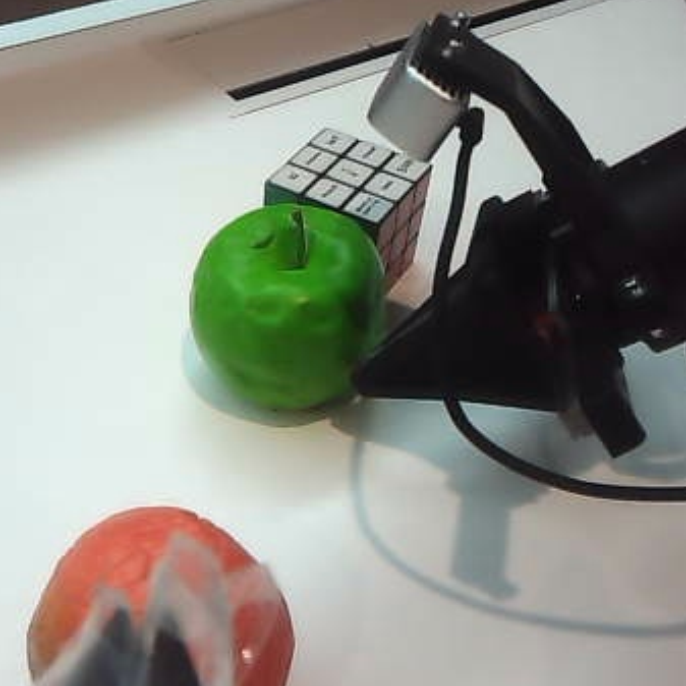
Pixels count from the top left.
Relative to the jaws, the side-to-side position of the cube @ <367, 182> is 68 millimetres right.
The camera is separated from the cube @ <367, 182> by 413 millimetres.
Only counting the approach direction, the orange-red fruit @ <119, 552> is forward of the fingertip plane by 120 millimetres.
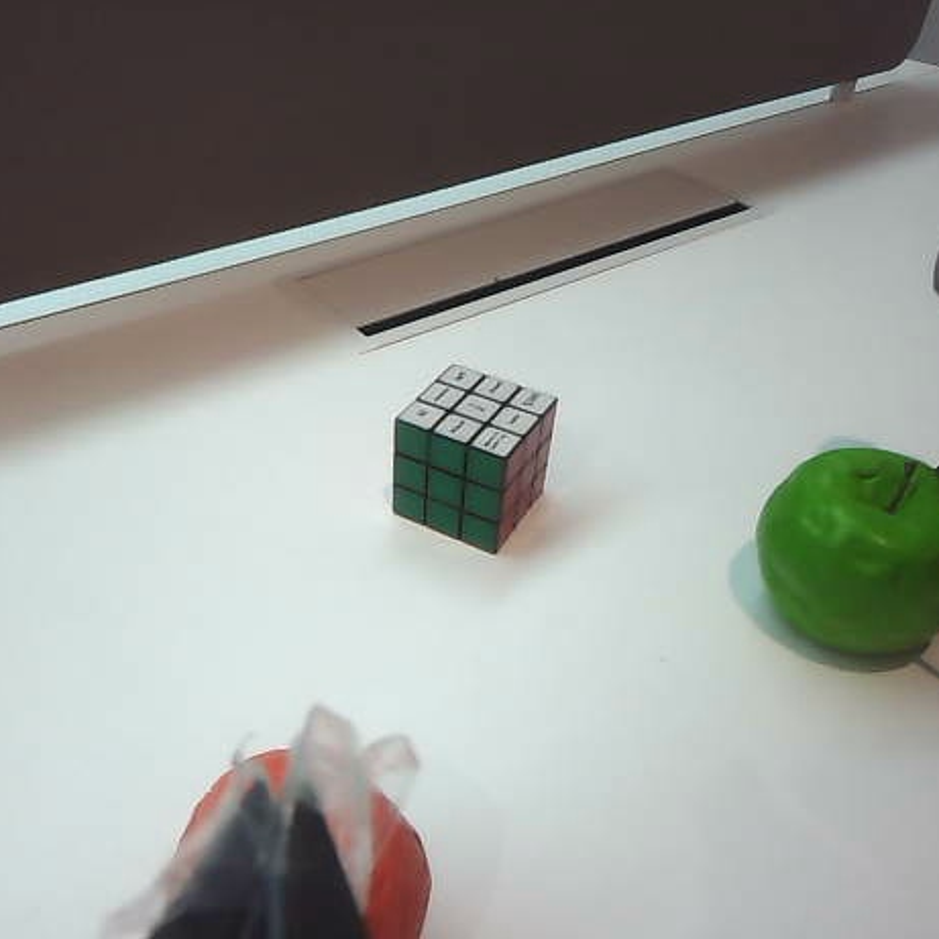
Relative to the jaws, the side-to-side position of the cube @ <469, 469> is 52 millimetres right.
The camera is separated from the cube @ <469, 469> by 412 millimetres.
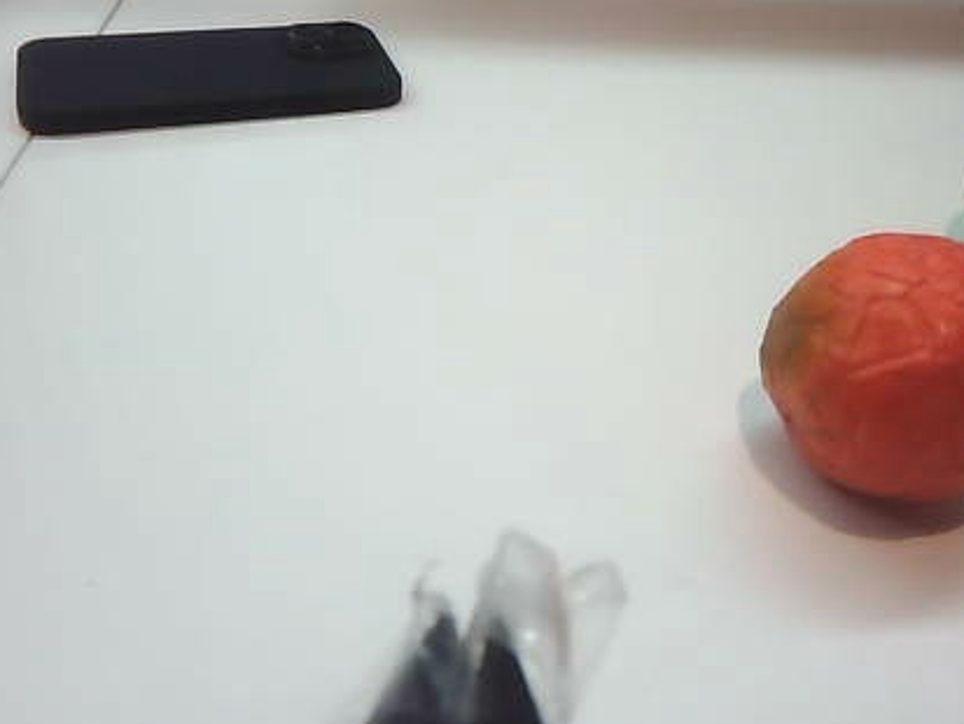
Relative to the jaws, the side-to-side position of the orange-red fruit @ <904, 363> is 93 millimetres right.
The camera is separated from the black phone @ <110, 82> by 465 millimetres.
